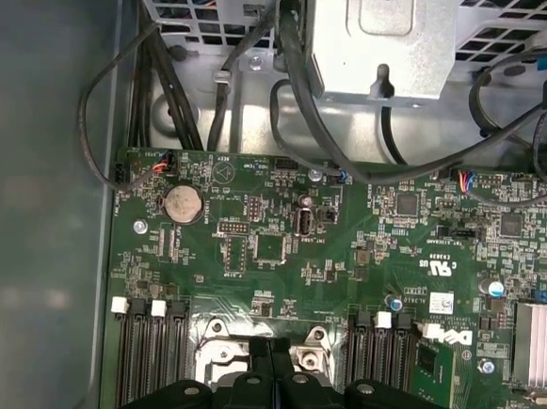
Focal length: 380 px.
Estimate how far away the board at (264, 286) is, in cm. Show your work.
Real size ≈ 23.4 cm
Endpoints: (109, 280), (532, 298)
Size in the image = √((532 − 109)² + (298 − 280)²) = 423 px
Distance from the camera = focal length × real size / size in the image = 380 × 23.4 / 423 = 21.0 cm
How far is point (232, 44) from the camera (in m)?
0.213
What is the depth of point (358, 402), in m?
0.103
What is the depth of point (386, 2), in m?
0.125
